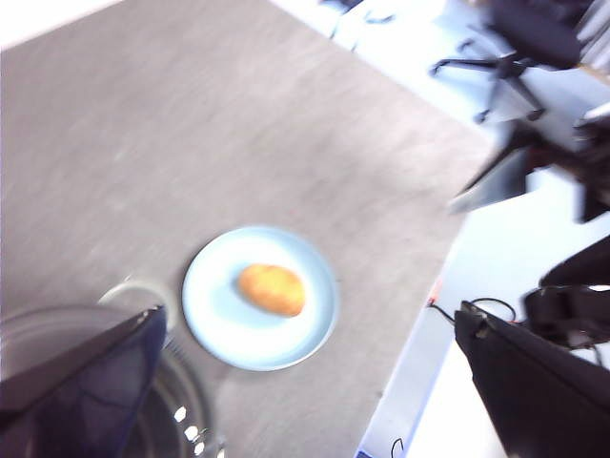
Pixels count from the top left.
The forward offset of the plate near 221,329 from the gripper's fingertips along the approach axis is 35.0 cm.
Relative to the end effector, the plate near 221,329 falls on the left.
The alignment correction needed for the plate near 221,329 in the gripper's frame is 11.2 cm left and 23.0 cm down.
